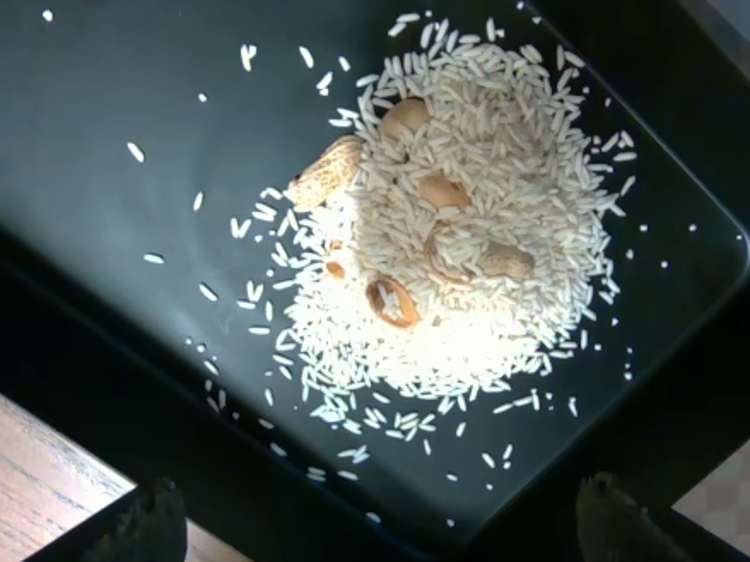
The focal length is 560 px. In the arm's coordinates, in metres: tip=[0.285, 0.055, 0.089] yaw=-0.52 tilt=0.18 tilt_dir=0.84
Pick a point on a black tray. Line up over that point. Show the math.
Black tray: pixel (76, 344)
Where the gripper would land: (365, 333)
Error right in the image ≈ -0.095 m
Error up in the image ≈ -0.004 m
Image right, in the arm's axes = (cos(yaw), sin(yaw)) = (cos(-0.52), sin(-0.52)) = (0.868, -0.497)
Image up, in the arm's axes = (-sin(yaw), cos(yaw)) = (0.497, 0.868)
Move = error right × image right + error up × image up = -0.095 × (0.868, -0.497) + (-0.004) × (0.497, 0.868) = (-0.084, 0.044) m
Goal = tip + move = (0.285, 0.055) + (-0.084, 0.044) = (0.201, 0.099) m
Length of the move = √((-0.084)² + 0.044²) = 0.095 m
Lined up before moving (within 0.02 m)? 0.095 ≥ 0.02, so no
